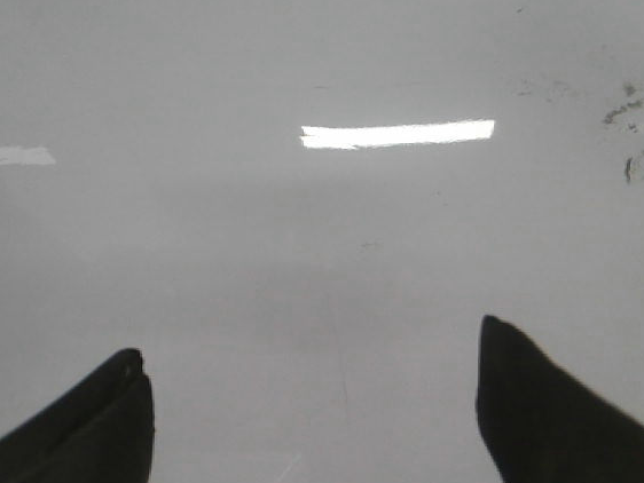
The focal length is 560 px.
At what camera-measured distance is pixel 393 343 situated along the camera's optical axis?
0.37m

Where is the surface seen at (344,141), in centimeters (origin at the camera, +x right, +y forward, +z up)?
(1.4, 35.0, 6.2)

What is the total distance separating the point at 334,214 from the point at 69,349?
0.660 ft

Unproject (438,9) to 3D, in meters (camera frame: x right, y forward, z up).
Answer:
(0.069, 0.339, 0.139)

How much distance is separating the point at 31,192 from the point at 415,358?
271 millimetres

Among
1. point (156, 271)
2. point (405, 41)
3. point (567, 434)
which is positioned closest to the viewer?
point (567, 434)

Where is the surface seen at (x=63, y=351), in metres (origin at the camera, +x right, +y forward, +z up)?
(-0.175, 0.381, -0.075)

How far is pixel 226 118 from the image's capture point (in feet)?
1.16

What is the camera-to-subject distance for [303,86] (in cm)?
34.7

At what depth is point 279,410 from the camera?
1.236ft

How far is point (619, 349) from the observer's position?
36.1cm

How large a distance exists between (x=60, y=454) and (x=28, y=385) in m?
0.36

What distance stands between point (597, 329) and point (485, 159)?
0.13 m

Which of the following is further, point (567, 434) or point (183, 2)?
point (183, 2)

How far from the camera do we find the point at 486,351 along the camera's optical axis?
115 millimetres

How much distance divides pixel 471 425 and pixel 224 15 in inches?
11.91

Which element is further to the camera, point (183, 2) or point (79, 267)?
point (79, 267)

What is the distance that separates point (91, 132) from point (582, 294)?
0.33 meters

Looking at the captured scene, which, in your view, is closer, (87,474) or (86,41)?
(87,474)

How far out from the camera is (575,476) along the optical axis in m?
0.08

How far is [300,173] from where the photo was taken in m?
0.35

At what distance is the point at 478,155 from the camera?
0.35 meters

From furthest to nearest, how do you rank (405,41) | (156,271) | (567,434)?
(156,271) → (405,41) → (567,434)
